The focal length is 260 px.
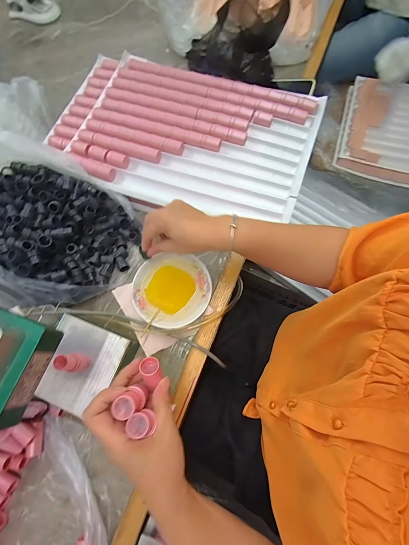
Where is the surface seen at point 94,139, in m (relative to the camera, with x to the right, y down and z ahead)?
(-0.212, -0.256, 0.508)

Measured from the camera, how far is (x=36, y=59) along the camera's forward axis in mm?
708

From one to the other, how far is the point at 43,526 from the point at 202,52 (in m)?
0.887

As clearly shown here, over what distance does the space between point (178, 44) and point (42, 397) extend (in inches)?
31.71

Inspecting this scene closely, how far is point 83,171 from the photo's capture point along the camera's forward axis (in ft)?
1.580

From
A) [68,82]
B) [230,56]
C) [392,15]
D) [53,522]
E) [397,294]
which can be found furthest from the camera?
[392,15]

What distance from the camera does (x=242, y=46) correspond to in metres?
0.579

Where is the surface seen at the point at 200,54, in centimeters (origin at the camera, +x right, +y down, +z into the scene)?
(-0.9, -47.6, 57.8)

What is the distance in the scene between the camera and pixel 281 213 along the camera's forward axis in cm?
44.6

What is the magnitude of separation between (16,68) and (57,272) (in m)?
0.640

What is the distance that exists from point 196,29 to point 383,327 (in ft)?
2.404

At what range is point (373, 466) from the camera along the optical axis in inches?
7.75

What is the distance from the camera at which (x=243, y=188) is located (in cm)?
46.5

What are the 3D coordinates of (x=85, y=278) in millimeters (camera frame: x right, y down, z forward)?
(-215, 10, 476)

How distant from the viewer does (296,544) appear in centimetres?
24.2

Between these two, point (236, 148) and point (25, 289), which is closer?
point (25, 289)

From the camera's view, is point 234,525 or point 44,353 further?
point 234,525

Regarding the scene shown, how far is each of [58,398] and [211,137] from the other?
0.500 metres

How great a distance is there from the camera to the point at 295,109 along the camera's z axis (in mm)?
512

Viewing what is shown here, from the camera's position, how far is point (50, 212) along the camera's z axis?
1.568 feet

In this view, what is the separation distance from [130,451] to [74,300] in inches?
11.13

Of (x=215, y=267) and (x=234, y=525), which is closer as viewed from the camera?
(x=234, y=525)

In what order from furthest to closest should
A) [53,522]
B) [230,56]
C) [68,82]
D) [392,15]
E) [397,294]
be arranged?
[392,15]
[68,82]
[230,56]
[53,522]
[397,294]
